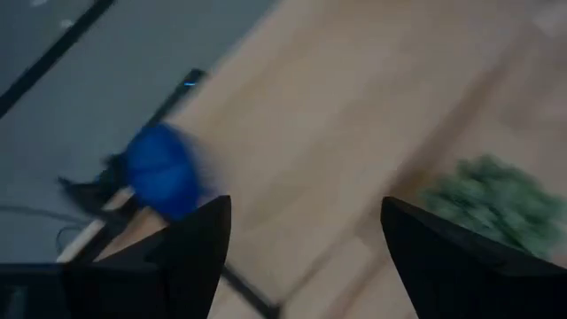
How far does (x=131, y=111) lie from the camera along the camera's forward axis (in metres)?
1.227

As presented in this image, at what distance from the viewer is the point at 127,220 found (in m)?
0.401

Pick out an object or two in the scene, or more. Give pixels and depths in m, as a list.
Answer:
- blue bottle (164, 170): 0.180 m

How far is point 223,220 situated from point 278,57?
22.3cm

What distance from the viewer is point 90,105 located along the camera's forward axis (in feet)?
4.033

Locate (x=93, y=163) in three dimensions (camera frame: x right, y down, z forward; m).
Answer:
(-0.816, 0.005, 1.211)

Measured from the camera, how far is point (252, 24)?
1255 millimetres

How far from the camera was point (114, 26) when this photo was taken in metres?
1.257

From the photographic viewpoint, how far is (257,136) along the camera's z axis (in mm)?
274

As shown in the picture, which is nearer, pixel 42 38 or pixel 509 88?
pixel 509 88

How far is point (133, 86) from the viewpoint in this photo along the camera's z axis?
4.054ft

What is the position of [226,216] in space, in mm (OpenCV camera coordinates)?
(-20, 18, 95)

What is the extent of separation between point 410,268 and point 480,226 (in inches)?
10.11

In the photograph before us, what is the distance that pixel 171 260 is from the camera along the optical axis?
0.061m

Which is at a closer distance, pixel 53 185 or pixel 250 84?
pixel 250 84

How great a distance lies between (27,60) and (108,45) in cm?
35.7

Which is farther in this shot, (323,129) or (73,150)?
(73,150)

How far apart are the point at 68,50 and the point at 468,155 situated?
1552 mm
